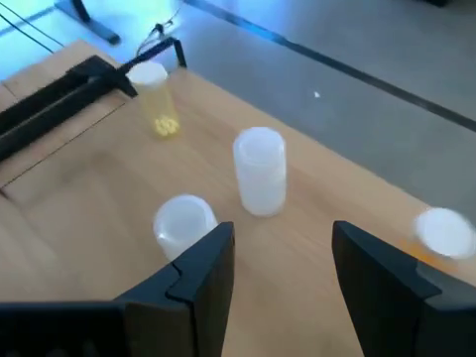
Prompt: From the fingertips, how would one move along the gripper's axes to arrive at the yellow bottle? Roughly is fine. Reply in plain English.
Response: 9 cm to the left, 4 cm up and 15 cm forward to reach the yellow bottle.

Prompt: Gripper frame: the white cap at column 446, row 233's up/down offset from the tool axis? Roughly is fine. Reply in plain English.
Response: Approximately 2 cm down.

Prompt: To center the gripper on the white cap at column 446, row 233, go left or right? Reply in plain English.
Response: right

Prompt: Compute the distance along the gripper's forward axis from the finger tips to the white cap at column 446, row 233. Roughly is fine. Reply in plain English.
Response: 4 cm ahead.

